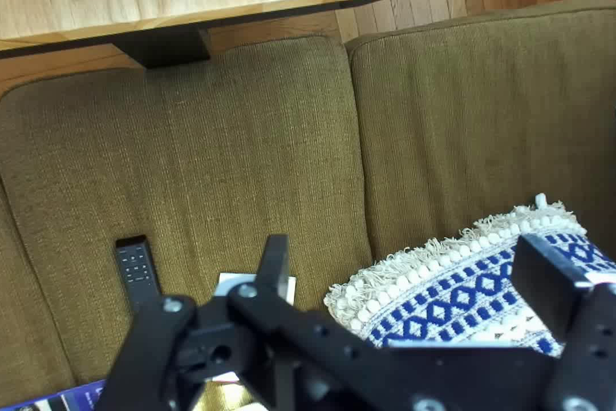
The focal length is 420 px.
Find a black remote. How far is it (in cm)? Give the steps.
Position in the image: (135, 261)
Endpoints: (121, 277), (154, 268)
Apparent size = √((154 - 121)² + (277 - 268)²) = 34 px
Physical size ≈ 5.1 cm
Depth = focal length × physical size / apparent size = 420 × 5.1 / 34 = 63.0 cm
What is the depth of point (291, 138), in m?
0.66
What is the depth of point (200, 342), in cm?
10.9
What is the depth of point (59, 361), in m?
0.67
